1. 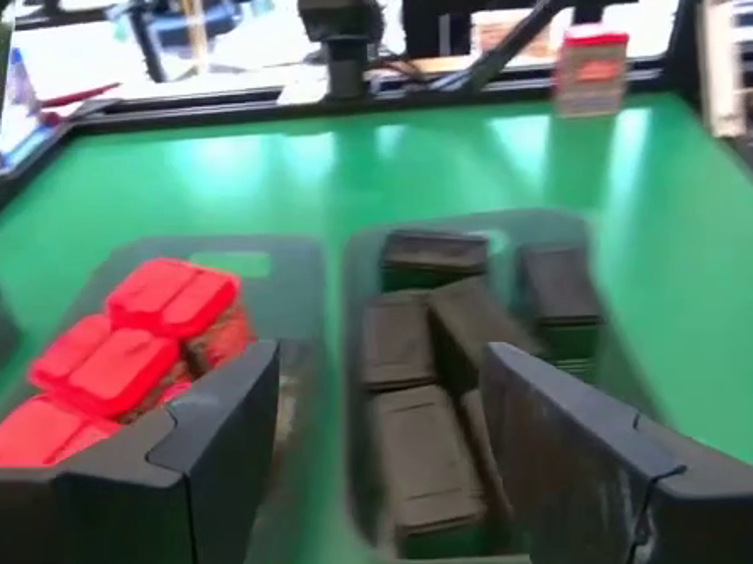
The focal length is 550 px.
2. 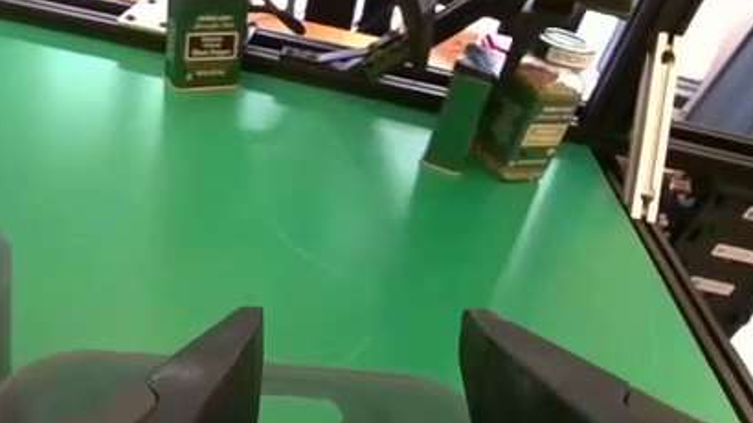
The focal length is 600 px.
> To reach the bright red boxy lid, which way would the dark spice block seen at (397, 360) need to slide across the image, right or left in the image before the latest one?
left
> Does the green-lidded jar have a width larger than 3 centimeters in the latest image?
yes
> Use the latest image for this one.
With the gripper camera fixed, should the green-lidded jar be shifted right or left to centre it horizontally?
left
